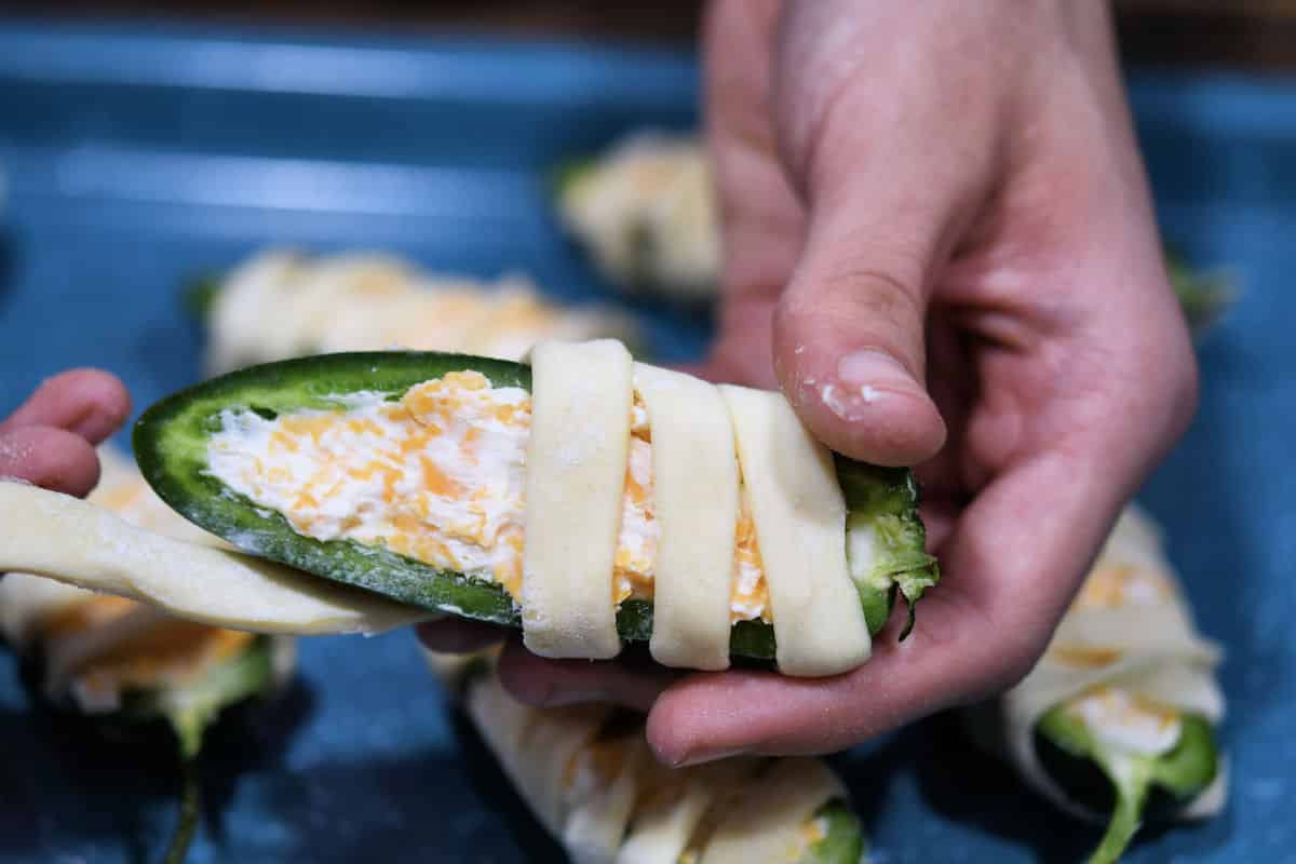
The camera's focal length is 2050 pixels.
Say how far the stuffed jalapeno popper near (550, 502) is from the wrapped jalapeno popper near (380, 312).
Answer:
Around 5.2 inches
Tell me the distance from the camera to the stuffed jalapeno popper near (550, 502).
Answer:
Around 8.2 inches
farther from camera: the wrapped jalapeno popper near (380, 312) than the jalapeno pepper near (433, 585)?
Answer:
Yes
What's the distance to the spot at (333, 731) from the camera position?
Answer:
Around 11.5 inches
